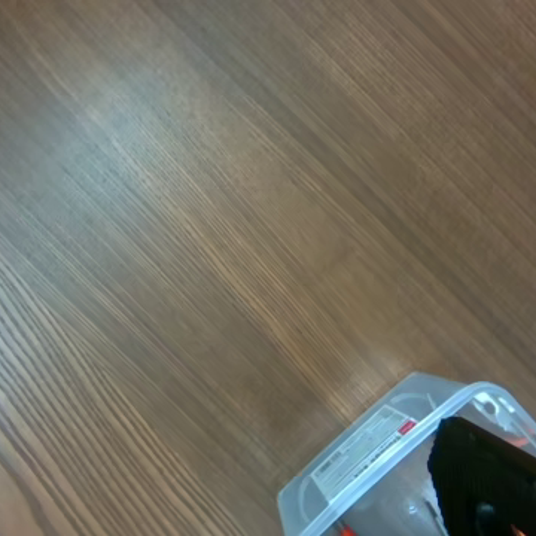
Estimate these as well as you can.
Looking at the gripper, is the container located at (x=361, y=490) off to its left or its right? right
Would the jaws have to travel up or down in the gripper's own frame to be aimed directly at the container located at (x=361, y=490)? down
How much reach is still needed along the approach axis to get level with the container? about 0.138 m
